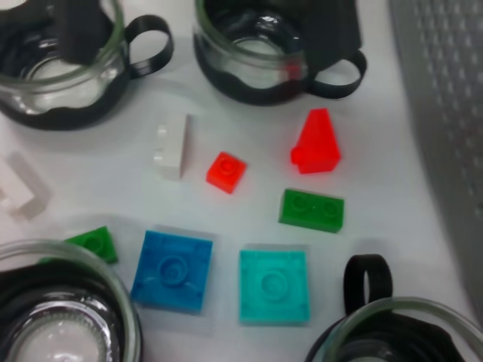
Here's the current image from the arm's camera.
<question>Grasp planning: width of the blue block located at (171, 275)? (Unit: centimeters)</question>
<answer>3.2</answer>
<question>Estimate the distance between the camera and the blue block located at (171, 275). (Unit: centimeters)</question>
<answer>21.0</answer>
